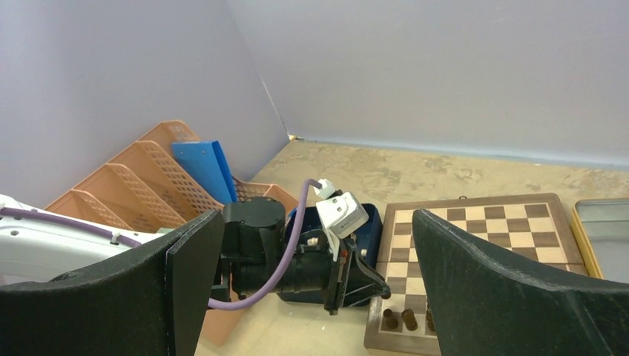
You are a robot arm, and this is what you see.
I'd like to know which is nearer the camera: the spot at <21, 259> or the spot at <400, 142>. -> The spot at <21, 259>.
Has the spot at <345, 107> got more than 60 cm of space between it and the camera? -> Yes.
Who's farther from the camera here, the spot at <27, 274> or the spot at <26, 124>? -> The spot at <26, 124>.
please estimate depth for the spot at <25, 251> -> 29 cm.
